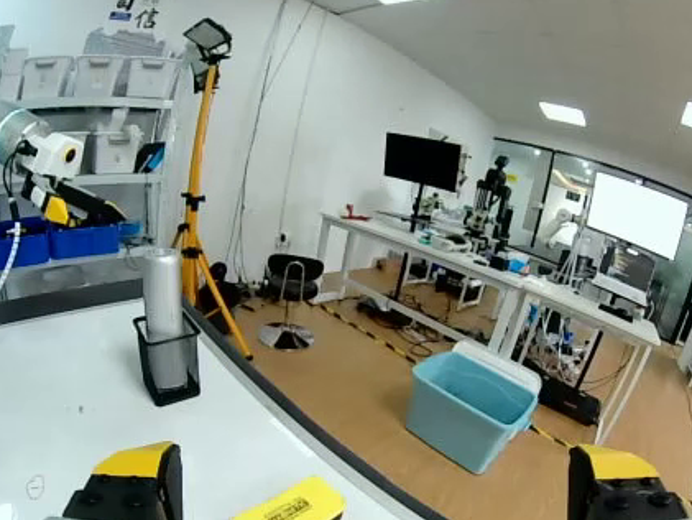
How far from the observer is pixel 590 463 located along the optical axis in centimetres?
6.1

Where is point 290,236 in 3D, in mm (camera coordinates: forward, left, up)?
(3149, 512, 223)

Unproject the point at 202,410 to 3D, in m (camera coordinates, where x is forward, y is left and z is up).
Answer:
(0.395, 0.192, -0.190)

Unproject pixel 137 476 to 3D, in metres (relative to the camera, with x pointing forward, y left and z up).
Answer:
(0.062, 0.053, -0.051)

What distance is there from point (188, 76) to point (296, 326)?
201.5 cm

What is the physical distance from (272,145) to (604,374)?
3554 mm

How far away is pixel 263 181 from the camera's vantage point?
110.60 inches

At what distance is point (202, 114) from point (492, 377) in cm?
206.9

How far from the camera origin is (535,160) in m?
5.013

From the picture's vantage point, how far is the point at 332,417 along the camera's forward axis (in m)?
1.520

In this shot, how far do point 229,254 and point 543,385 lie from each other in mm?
2553

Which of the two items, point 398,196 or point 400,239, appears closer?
point 400,239

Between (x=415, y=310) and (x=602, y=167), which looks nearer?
(x=415, y=310)

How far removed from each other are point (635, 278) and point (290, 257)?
80.03 inches

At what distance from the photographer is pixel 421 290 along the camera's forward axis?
3.689 m

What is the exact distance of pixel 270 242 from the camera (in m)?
3.007

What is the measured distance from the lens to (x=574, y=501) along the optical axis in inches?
2.40

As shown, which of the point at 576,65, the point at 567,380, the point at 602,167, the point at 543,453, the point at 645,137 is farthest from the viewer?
the point at 602,167

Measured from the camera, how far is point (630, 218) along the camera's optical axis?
1.472m

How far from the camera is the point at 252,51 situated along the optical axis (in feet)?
7.720

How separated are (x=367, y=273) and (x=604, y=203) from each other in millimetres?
2664

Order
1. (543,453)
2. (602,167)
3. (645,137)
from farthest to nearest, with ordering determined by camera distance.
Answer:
(602,167), (645,137), (543,453)

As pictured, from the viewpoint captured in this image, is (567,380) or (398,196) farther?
(398,196)
